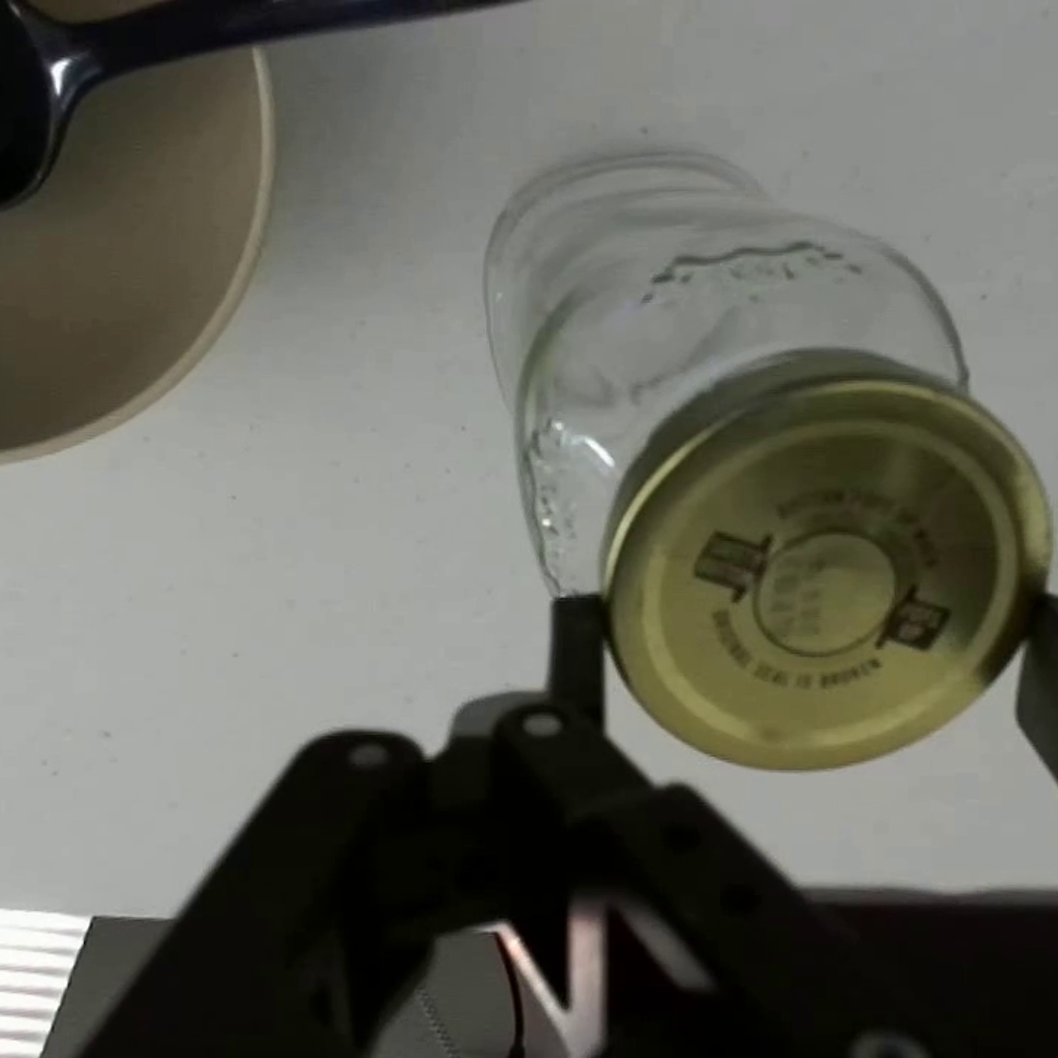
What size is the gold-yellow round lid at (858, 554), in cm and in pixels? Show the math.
True size ≈ 6.6 cm
Opposite edges: (609, 615), (1047, 509)
Size in pixels = √((1047 - 609)² + (615 - 509)²) = 451 px
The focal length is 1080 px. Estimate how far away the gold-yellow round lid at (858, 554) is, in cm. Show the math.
Depth = focal length · true size / size in pixels = 1080 · 6.6 / 451 = 15.8 cm
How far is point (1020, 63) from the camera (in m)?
0.295
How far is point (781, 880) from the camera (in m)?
0.090
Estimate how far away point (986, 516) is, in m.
0.157
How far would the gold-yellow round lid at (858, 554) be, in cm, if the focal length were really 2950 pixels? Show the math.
Depth = focal length · true size / size in pixels = 2950 · 6.6 / 451 = 43.2 cm
